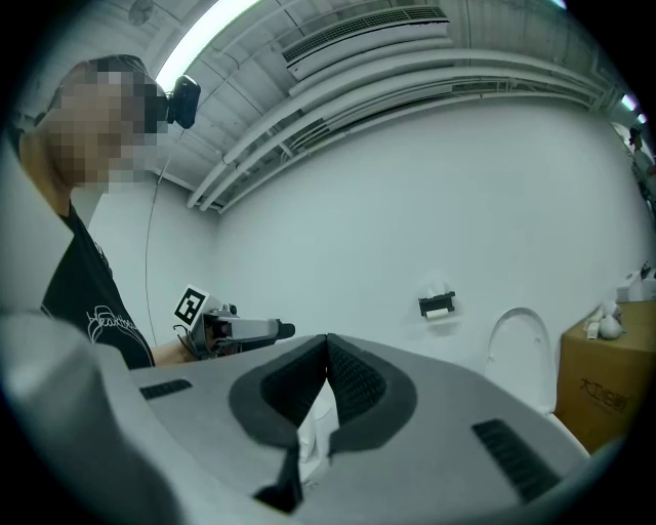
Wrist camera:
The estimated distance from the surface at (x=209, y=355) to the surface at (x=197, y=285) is 71.9 in.
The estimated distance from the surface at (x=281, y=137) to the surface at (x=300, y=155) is 9.5 in.
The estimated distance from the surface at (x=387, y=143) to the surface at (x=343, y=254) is 37.5 in.
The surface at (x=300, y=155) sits 49.4 in from the camera.
